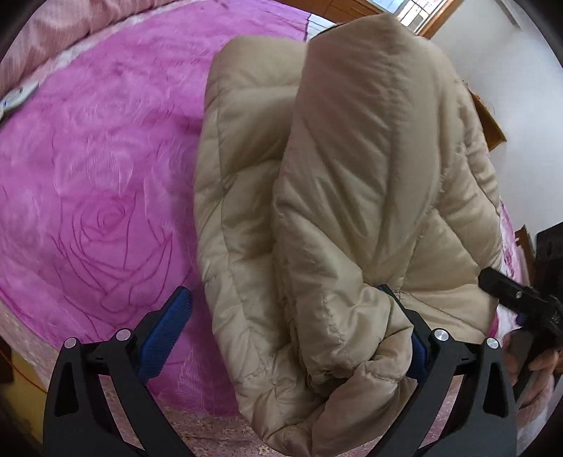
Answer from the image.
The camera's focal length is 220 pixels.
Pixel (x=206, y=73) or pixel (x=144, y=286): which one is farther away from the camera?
pixel (x=206, y=73)
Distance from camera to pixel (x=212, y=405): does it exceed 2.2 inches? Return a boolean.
true
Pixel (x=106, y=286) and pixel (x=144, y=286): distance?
approximately 1 inch
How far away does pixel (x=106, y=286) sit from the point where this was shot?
approximately 3 inches
